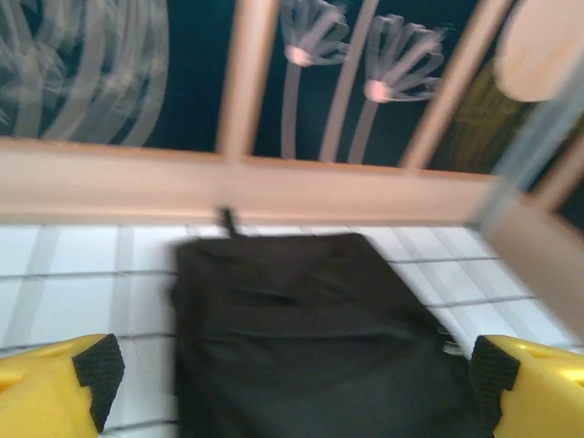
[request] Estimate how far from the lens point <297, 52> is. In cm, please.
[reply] ~50.1 centimetres
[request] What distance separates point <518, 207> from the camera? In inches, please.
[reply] ~30.7 inches
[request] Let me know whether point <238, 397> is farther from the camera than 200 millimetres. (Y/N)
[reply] Y
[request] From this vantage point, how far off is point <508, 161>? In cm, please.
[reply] ~76.2 centimetres
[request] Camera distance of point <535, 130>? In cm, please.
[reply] ~71.9 centimetres
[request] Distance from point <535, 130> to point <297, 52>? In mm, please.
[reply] ~532 millimetres
